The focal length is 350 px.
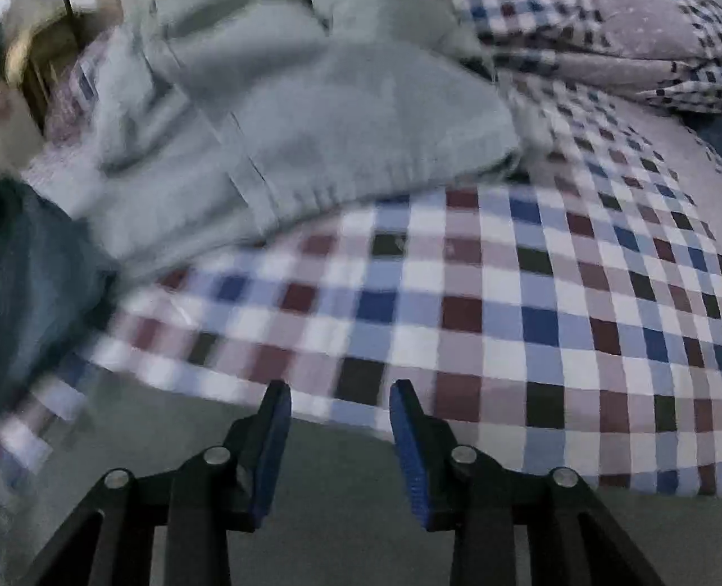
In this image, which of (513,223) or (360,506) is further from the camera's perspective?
(513,223)

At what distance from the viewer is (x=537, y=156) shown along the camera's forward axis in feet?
0.956

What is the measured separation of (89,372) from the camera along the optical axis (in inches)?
7.46

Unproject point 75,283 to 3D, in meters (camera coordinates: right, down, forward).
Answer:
(-0.235, -0.010, 0.214)

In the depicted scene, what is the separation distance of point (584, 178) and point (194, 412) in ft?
1.238

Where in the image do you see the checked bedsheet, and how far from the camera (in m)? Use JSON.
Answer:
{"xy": [516, 305], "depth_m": 0.200}

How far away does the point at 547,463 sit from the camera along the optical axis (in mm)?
145

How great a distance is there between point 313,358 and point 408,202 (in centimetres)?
14.1

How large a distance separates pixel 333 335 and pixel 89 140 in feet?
2.246

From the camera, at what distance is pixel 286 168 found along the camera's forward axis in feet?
0.853

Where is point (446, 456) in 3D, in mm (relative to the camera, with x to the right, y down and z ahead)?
(23, 42, 81)

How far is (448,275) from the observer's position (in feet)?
0.704

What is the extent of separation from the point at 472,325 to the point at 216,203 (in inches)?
8.93

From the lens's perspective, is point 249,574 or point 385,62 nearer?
point 249,574

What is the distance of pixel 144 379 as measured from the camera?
18.6 centimetres

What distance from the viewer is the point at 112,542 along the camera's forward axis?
0.134 ft

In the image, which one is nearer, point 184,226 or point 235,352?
point 235,352

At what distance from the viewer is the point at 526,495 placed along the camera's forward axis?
0.221 ft
